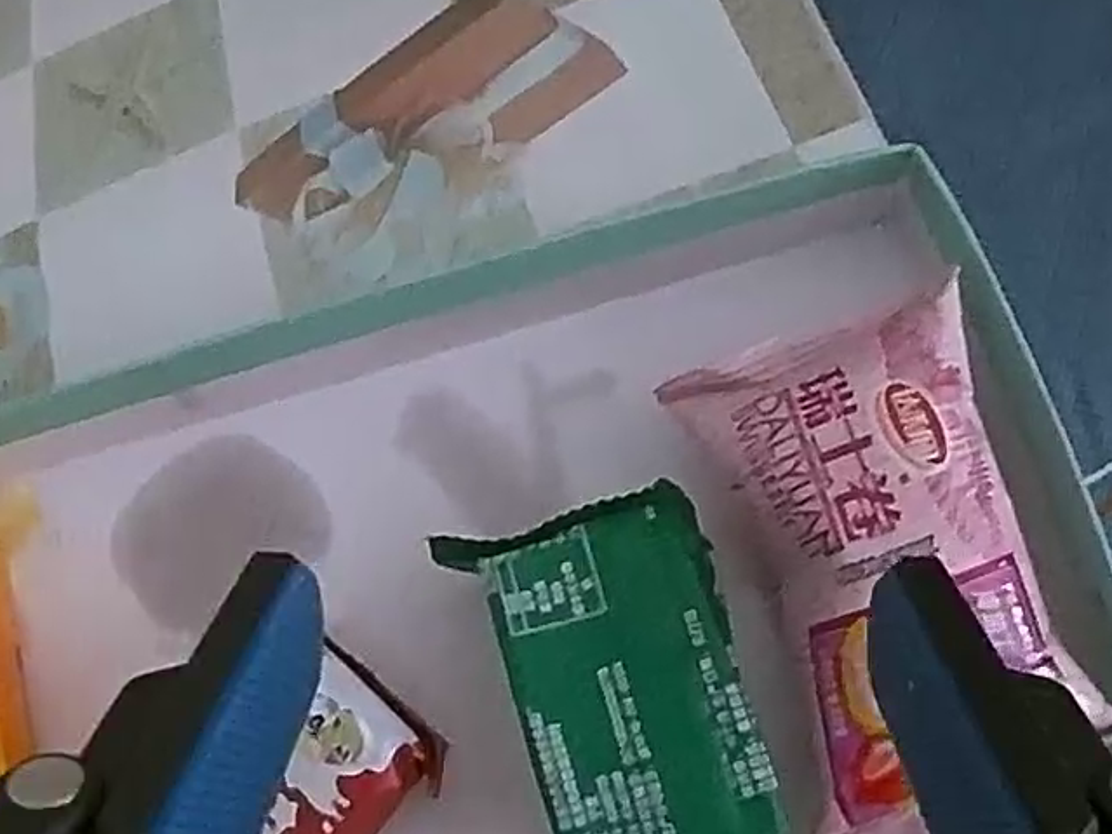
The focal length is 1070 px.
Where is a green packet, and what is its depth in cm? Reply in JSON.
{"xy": [656, 779], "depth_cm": 17.7}
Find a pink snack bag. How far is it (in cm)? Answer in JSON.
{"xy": [850, 432], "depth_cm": 18.8}
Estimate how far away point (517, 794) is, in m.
0.202
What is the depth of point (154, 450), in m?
0.242
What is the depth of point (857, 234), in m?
0.239
